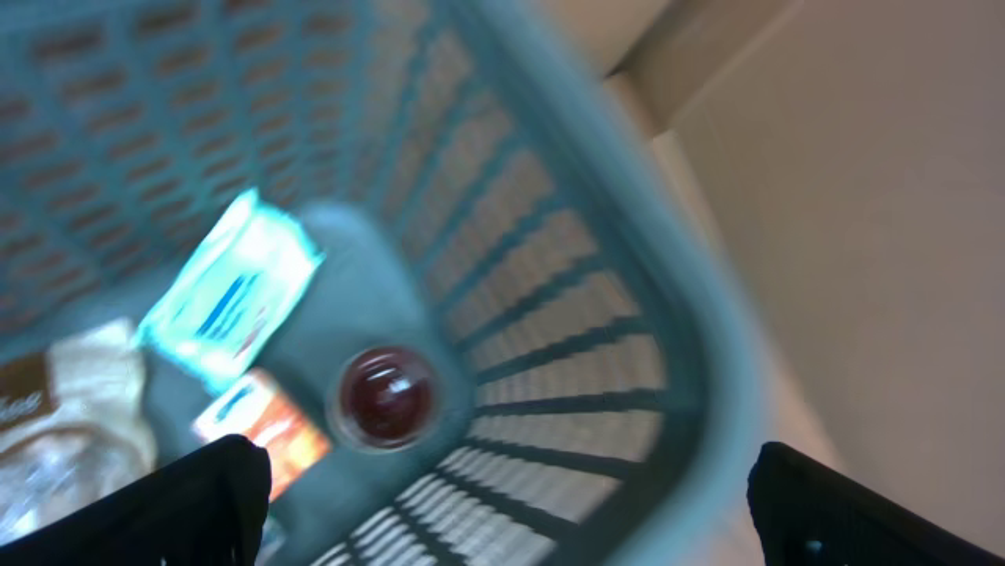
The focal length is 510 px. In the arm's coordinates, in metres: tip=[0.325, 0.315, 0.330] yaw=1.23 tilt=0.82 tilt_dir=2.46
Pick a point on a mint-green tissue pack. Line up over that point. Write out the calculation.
Mint-green tissue pack: pixel (239, 288)
Going straight down, the gripper lands at: (357, 446)
Error right in the picture ≈ -0.091 m
Error up in the picture ≈ 0.103 m
Picture right, in the arm's axes = (cos(yaw), sin(yaw)) = (cos(1.23), sin(1.23)) = (0.334, 0.942)
Picture up, in the arm's axes = (-sin(yaw), cos(yaw)) = (-0.942, 0.334)
Move = error right × picture right + error up × picture up = -0.091 × (0.334, 0.942) + 0.103 × (-0.942, 0.334) = (-0.127, -0.051) m
Goal = tip + move = (0.325, 0.315) + (-0.127, -0.051) = (0.198, 0.264) m
Distance to move = √((-0.127)² + (-0.051)²) = 0.137 m
Lined up before the move (within 0.02 m)? 0.137 ≥ 0.02, so no
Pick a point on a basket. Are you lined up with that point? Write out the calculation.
Basket: pixel (405, 115)
Going straight down, the gripper lands at: (357, 446)
Error right in the picture ≈ -0.001 m
Error up in the picture ≈ 0.189 m
Picture right, in the arm's axes = (cos(yaw), sin(yaw)) = (cos(1.23), sin(1.23)) = (0.334, 0.942)
Picture up, in the arm's axes = (-sin(yaw), cos(yaw)) = (-0.942, 0.334)
Move = error right × picture right + error up × picture up = -0.001 × (0.334, 0.942) + 0.189 × (-0.942, 0.334) = (-0.178, 0.062) m
Goal = tip + move = (0.325, 0.315) + (-0.178, 0.062) = (0.147, 0.377) m
Distance to move = √((-0.178)² + 0.062²) = 0.188 m
Lined up (within 0.02 m)? 0.188 ≥ 0.02, so no
